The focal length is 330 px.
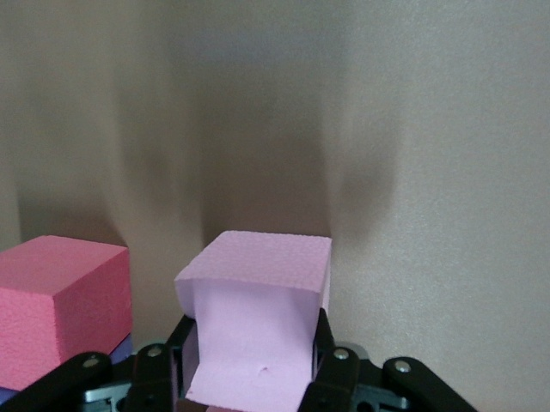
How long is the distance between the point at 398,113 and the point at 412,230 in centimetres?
5.8

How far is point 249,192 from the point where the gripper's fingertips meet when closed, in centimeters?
7.4

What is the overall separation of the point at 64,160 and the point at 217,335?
145 mm

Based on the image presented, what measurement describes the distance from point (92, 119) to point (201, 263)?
0.371ft

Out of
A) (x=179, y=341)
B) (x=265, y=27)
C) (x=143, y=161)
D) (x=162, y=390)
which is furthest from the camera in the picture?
(x=143, y=161)

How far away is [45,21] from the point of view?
7.03 inches

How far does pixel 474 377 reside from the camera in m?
0.18

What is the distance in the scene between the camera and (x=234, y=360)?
0.449ft

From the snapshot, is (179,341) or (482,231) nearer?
(179,341)

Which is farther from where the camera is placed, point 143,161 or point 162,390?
point 143,161

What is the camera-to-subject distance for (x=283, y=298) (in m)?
0.12

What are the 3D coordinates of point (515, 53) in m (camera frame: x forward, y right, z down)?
(0.142, 0.102, -0.067)

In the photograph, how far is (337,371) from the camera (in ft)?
0.35

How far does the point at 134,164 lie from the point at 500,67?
7.42 inches

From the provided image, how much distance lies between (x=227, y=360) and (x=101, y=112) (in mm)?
149

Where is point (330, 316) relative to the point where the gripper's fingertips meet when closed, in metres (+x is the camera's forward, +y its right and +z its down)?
(0.026, 0.040, -0.001)

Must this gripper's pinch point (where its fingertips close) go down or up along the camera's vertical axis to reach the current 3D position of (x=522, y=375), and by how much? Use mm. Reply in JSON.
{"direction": "down", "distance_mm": 27}

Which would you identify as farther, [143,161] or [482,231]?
[143,161]

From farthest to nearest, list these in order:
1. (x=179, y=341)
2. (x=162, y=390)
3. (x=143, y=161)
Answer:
(x=143, y=161) → (x=179, y=341) → (x=162, y=390)

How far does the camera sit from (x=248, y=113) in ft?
0.56

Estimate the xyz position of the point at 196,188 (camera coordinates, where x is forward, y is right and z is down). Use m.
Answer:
(0.186, -0.045, -0.012)

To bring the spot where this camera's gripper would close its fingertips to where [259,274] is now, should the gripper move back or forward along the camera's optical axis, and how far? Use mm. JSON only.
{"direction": "back", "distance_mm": 32}

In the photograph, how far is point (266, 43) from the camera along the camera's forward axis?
6.28 inches

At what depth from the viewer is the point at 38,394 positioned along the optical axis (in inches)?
3.62

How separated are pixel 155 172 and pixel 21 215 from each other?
0.10 meters

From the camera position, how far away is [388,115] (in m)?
0.16

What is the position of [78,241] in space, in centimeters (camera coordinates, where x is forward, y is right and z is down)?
(20.7, -12.5, 2.0)
